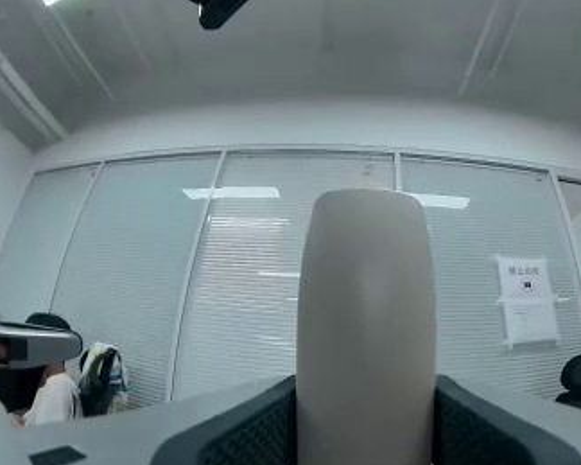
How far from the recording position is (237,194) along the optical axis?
161.1 cm

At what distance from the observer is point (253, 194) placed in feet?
5.211

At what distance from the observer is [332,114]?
1743 mm

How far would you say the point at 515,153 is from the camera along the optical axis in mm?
1341

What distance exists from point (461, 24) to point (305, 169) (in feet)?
5.482

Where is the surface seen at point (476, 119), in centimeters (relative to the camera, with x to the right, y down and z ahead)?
(121.5, -81.5, 150.9)

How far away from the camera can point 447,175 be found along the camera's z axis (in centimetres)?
137.6

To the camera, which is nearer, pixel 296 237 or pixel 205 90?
pixel 296 237

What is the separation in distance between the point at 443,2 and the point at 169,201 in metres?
2.313

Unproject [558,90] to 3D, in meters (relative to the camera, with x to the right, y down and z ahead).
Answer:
(2.186, -1.325, 1.476)

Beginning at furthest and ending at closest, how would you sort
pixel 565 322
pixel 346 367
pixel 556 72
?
1. pixel 556 72
2. pixel 565 322
3. pixel 346 367

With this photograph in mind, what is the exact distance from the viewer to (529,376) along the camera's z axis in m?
0.826

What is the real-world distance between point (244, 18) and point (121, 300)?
2.200 m

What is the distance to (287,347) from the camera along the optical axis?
46.52 inches

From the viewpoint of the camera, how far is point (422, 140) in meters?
1.511

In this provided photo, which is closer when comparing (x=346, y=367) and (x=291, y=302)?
(x=346, y=367)

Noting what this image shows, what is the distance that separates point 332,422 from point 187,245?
1.571 m

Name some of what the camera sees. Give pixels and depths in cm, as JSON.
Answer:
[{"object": "handset", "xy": [364, 392], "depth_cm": 7.2}]
